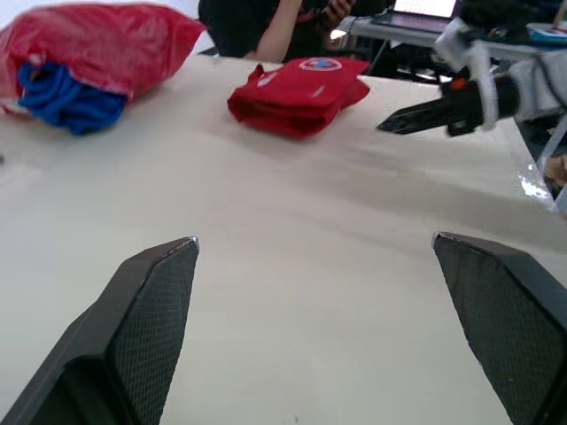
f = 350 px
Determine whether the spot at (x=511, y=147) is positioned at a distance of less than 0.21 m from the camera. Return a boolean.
false
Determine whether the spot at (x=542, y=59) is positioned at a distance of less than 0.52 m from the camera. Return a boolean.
true
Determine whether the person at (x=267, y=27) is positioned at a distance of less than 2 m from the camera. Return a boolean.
true
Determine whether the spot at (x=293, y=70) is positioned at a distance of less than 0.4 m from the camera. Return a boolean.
false
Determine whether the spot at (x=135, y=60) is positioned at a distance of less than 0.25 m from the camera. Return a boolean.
false
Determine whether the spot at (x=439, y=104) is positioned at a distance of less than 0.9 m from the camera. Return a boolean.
true
